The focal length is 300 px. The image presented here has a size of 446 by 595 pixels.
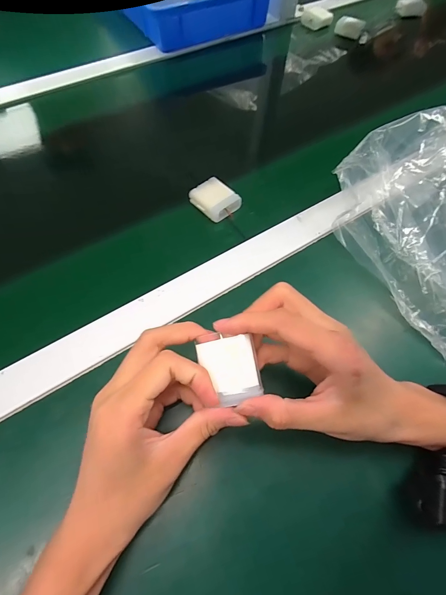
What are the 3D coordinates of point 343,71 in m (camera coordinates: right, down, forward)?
(0.576, -1.073, 1.425)

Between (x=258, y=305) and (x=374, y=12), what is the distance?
3.088ft

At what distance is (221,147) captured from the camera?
83.8 centimetres

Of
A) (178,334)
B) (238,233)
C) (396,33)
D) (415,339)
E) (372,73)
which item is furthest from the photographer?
(372,73)

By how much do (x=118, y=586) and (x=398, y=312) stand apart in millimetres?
322

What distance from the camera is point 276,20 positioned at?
1.902ft

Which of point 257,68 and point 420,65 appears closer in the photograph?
point 257,68

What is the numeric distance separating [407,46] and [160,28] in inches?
48.93

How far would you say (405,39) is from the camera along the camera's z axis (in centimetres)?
119.3

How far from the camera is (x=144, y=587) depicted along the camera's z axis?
0.20 metres

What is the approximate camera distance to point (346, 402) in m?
0.20

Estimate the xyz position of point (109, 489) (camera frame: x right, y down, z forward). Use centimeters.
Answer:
(-6.5, 11.0, 17.1)

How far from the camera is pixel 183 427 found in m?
0.20

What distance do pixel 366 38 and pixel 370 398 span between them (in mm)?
954

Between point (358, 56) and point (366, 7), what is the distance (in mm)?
771

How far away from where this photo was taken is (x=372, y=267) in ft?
1.03

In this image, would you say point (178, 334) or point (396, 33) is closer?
point (178, 334)

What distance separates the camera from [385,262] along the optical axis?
323mm

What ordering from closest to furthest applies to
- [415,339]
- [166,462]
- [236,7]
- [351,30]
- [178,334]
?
1. [166,462]
2. [178,334]
3. [415,339]
4. [236,7]
5. [351,30]

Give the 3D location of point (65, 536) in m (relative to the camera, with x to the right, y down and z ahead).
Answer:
(-0.091, 0.138, 0.173)

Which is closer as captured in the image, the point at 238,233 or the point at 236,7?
the point at 238,233

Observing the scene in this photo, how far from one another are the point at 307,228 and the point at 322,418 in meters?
0.23

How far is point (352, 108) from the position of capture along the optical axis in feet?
5.02
